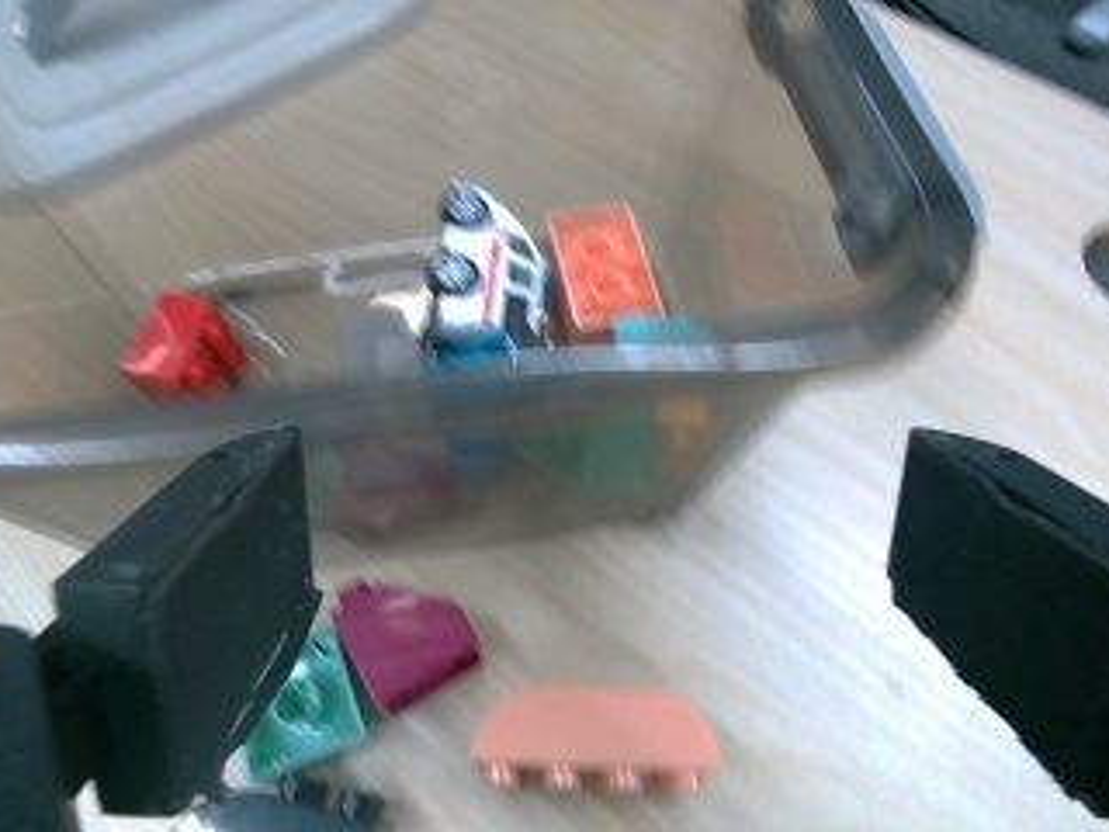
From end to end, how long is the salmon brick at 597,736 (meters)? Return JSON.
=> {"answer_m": 0.062}
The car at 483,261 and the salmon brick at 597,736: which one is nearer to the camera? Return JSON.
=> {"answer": "salmon brick"}
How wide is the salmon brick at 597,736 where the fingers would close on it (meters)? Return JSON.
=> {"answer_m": 0.026}
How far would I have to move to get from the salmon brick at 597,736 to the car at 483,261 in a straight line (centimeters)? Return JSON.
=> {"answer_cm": 14.7}
